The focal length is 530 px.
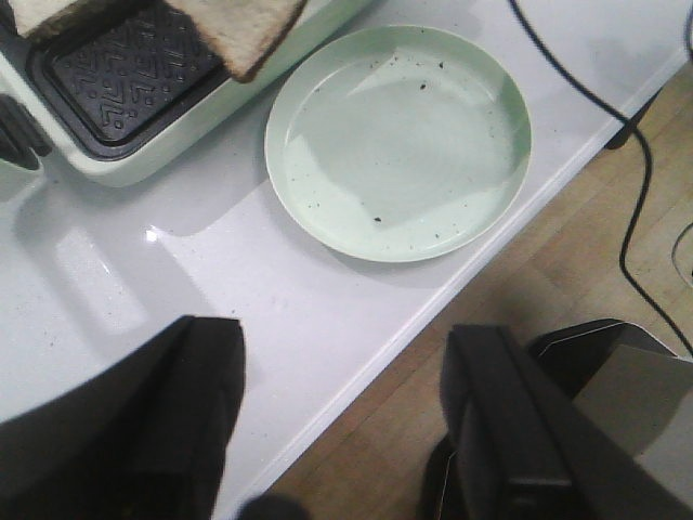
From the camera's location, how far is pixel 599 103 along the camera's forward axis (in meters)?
0.38

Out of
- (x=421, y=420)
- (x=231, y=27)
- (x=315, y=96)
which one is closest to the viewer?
(x=231, y=27)

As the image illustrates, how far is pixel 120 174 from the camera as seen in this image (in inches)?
13.56

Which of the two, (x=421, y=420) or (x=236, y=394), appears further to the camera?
(x=421, y=420)

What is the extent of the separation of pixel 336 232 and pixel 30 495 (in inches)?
12.27

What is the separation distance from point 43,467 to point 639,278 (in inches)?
48.42

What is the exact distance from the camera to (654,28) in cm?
40.2

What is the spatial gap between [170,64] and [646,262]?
1.08m

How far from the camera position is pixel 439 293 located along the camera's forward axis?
0.35 m

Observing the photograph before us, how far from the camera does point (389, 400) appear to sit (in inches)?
42.28

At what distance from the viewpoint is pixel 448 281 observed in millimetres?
355

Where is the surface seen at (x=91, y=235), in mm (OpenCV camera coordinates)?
(-186, 0, 390)

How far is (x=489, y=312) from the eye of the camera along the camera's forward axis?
111.3 centimetres

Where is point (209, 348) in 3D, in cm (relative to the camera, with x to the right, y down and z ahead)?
(-2.6, 2.1, 10.2)

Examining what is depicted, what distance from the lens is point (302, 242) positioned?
1.226 feet

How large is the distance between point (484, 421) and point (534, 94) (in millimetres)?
356

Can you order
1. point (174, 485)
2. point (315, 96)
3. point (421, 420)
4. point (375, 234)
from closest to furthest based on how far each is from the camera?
point (174, 485)
point (375, 234)
point (315, 96)
point (421, 420)

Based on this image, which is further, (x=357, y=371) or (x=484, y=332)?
(x=357, y=371)

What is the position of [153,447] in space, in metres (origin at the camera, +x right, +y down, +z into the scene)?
(-0.028, 0.031, 0.077)

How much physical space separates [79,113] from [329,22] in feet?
0.60

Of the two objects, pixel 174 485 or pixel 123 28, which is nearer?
pixel 174 485

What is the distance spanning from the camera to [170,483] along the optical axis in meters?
0.07

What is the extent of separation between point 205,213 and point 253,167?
0.05 m
